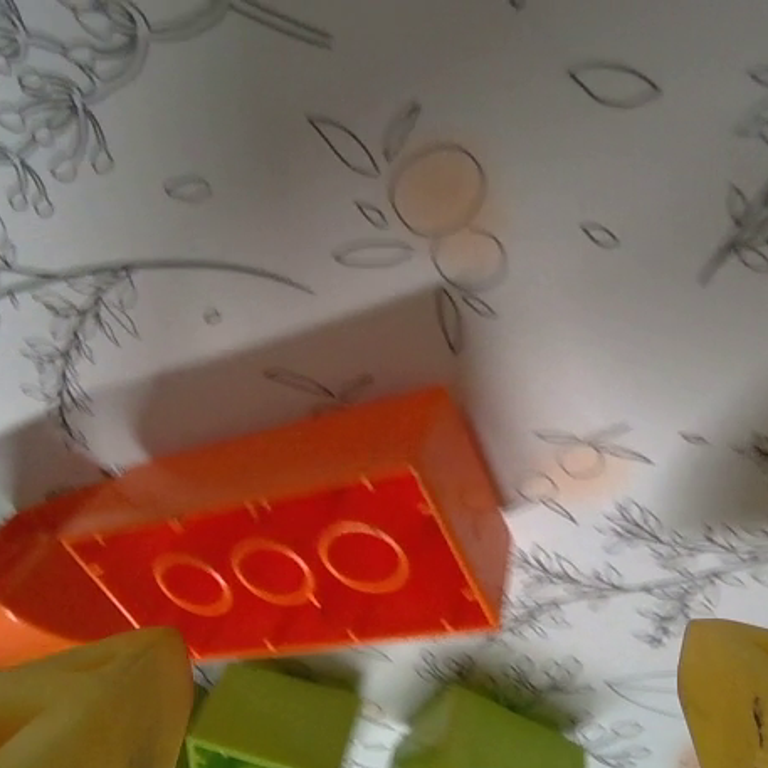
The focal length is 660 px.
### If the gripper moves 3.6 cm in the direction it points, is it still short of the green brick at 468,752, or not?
Nope

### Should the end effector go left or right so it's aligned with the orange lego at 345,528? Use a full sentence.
From the hand's current position, the orange lego at 345,528 is to the left.

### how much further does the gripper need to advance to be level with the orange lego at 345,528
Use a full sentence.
Along the tool axis, the orange lego at 345,528 sits beyond the tool tip by 0.5 cm.

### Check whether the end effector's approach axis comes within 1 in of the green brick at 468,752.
Nope

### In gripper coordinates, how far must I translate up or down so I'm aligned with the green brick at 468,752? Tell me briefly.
The gripper should go 4.1 cm down.

